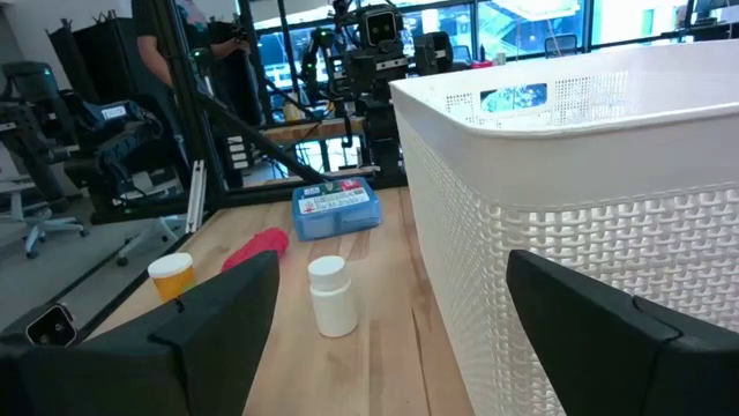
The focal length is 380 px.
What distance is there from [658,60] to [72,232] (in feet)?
14.33

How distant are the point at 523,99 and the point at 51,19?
4.54m

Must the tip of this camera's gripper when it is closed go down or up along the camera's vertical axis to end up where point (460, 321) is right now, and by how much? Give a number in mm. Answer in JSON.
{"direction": "down", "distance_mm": 56}

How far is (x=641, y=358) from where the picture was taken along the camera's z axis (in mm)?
63

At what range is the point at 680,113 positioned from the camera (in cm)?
10.1

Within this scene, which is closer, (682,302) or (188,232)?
(682,302)

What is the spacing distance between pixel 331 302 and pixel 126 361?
1.033ft

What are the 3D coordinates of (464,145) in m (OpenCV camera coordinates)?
(0.033, -0.021, 0.127)

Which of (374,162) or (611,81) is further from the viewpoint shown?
(374,162)

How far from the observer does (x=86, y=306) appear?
2.17m

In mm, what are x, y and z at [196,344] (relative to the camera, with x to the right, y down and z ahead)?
(-29, 23, 63)

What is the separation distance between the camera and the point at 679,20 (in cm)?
343.6

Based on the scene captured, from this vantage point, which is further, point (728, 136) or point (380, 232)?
point (380, 232)

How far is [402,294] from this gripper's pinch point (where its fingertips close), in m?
0.32

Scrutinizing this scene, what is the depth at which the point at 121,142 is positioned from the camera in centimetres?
76.0

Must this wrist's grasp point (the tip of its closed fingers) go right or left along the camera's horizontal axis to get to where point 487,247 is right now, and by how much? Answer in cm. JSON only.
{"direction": "right", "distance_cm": 3.3}

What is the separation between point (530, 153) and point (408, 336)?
0.28 m

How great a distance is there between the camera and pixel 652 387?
6.1 cm

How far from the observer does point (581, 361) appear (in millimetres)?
78

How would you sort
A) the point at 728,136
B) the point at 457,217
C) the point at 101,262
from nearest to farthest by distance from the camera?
the point at 728,136 → the point at 457,217 → the point at 101,262

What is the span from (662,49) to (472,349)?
0.40m

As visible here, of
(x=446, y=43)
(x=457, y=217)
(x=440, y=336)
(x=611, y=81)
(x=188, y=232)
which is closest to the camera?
(x=457, y=217)

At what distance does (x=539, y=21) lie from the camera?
419.0 centimetres

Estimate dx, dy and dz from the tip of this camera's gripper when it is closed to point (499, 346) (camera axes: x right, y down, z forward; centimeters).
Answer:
(4.3, 3.7, 4.1)

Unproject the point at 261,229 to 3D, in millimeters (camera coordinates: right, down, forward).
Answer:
(-183, 38, 656)

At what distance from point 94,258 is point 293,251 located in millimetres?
3030

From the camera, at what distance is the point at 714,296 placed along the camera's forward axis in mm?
131
